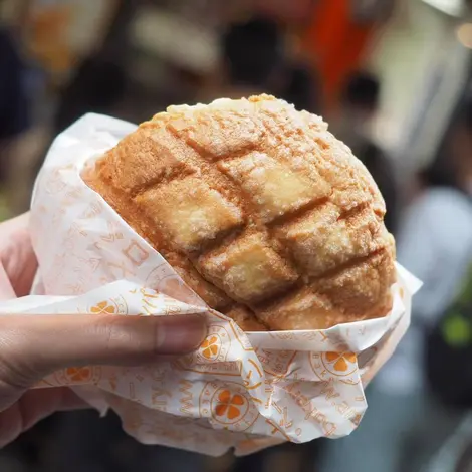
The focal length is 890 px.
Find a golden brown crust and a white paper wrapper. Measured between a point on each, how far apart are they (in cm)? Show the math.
Golden brown crust: pixel (256, 213), depth ≈ 32.9 cm
White paper wrapper: pixel (226, 362), depth ≈ 33.1 cm
Offset in the image plane ≈ 5.7 cm
Depth offset = 33.1 - 32.9 = 0.2 cm
Straight-line distance = √(offset in the image plane² + depth offset²) = √(5.7² + 0.2²) = 5.7 cm
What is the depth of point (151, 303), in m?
0.327
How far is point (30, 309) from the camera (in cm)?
33.7
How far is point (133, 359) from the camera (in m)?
0.329
